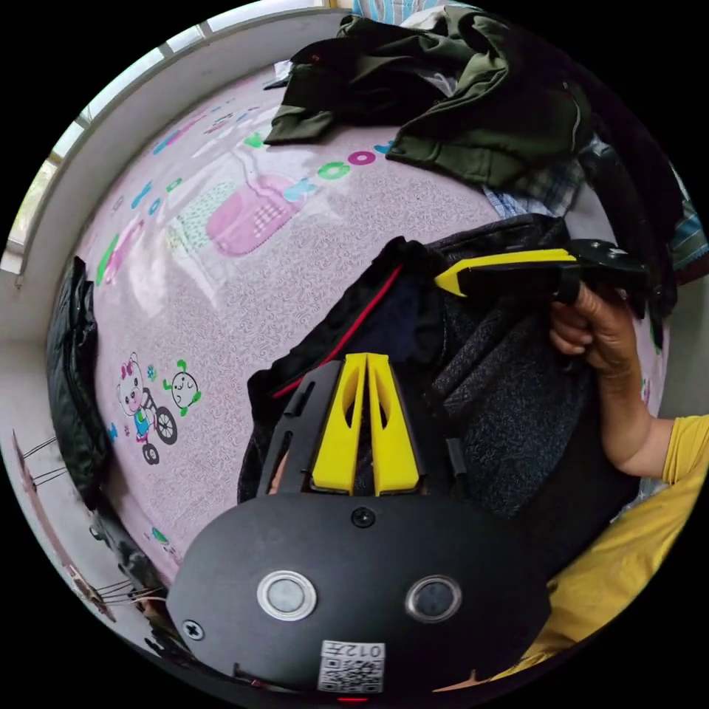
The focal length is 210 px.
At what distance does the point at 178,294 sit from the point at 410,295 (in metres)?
0.256

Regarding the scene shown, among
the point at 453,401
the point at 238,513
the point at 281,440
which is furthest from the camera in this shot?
the point at 453,401

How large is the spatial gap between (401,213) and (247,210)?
173mm

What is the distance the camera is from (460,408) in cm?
13.8

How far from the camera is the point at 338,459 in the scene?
6.8 cm

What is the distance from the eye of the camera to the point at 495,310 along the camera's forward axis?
144 millimetres

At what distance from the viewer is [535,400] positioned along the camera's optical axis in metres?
0.133

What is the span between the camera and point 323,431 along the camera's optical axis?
77 mm

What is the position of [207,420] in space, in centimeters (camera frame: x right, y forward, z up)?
(-15.6, 17.6, -6.2)

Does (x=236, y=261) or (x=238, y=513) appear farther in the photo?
(x=236, y=261)

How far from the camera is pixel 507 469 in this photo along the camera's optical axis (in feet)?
0.438

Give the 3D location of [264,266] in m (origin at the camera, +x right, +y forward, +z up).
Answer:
(-0.091, 0.177, 0.091)

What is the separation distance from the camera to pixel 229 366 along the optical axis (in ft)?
0.568

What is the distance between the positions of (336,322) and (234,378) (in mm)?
108

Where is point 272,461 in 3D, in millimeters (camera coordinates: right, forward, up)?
(-32, 68, -37)

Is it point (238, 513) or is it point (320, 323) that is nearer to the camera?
point (238, 513)

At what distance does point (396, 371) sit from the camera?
0.107 m

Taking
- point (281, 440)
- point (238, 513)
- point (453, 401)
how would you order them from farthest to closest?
point (453, 401)
point (281, 440)
point (238, 513)

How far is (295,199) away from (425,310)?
0.183 m

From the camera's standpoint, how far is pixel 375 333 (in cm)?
16.2

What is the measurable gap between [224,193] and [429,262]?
27.5 centimetres

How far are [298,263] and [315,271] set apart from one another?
2.0 cm

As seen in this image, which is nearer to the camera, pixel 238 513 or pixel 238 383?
pixel 238 513
